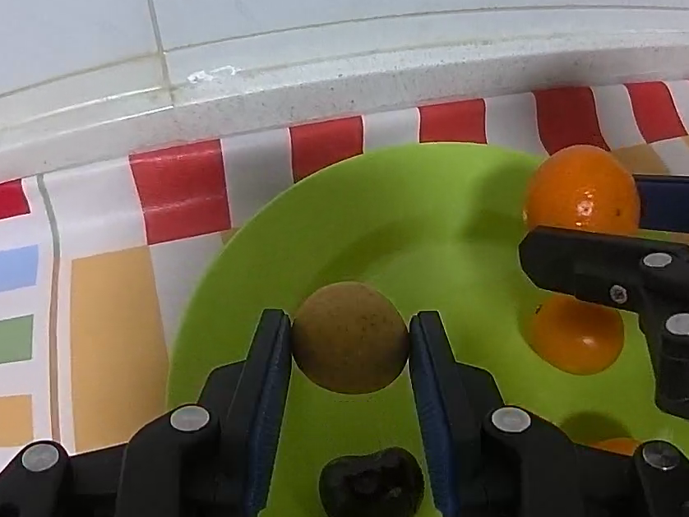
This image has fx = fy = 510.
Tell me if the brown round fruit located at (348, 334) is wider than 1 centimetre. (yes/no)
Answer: yes
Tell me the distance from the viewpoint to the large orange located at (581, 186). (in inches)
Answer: About 5.4 inches.
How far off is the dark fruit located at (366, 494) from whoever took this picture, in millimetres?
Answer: 123 millimetres.
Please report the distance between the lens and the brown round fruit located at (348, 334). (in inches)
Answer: It's about 4.3 inches away.
